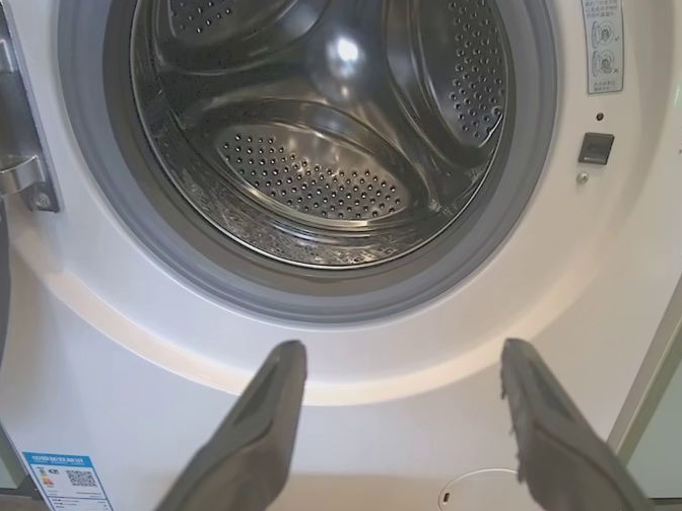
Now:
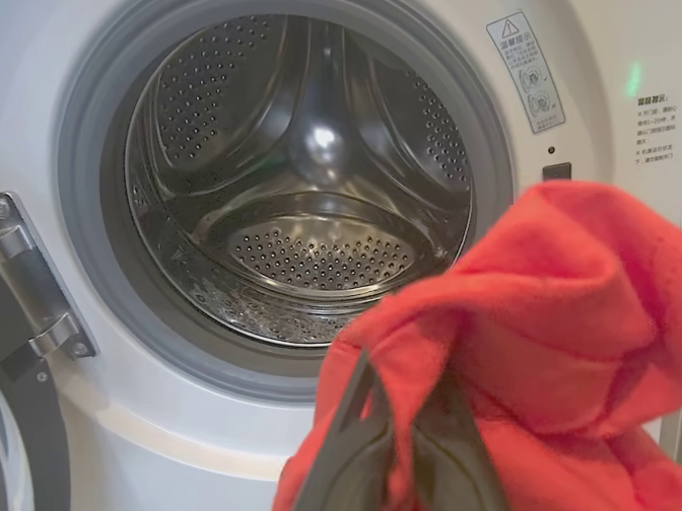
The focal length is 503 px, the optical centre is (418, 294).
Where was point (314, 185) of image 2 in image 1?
[323, 97]
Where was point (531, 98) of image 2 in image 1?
[596, 55]
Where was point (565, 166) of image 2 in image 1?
[608, 138]
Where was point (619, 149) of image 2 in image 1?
[667, 135]
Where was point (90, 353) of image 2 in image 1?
[53, 208]
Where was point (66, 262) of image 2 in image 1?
[49, 98]
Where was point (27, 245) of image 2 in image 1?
[8, 66]
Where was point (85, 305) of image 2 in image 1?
[59, 153]
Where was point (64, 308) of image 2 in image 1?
[34, 150]
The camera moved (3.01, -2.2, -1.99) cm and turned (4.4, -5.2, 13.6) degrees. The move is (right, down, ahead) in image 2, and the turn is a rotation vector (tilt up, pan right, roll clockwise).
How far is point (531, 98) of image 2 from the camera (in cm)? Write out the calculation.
Same point in image 1: (596, 55)
Lens distortion: small
Without the rotation = (596, 55) rotated by (-4.4, 5.2, -13.6) degrees = (584, 54)
Parallax in x = 584 - 531 = 53 px
Pixels from centre = 584 - 418 = 166 px
Depth = (focal length · move right - pixels from centre · move ahead) / parallax = (503 · 3.01 - 166 · (-1.99)) / 53 = (1514.03 - (-330.34)) / 53 = 1844.37 / 53 = 34.8 cm
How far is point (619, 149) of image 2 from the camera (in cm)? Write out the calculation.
Same point in image 1: (667, 135)
Lens distortion: small
Without the rotation = (667, 135) rotated by (-4.4, 5.2, -13.6) degrees = (677, 110)
Parallax in x = 677 - 619 = 58 px
Pixels from centre = 677 - 418 = 259 px
Depth = (focal length · move right - pixels from centre · move ahead) / parallax = (503 · 3.01 - 259 · (-1.99)) / 58 = (1514.03 - (-515.41)) / 58 = 2029.44 / 58 = 35.0 cm
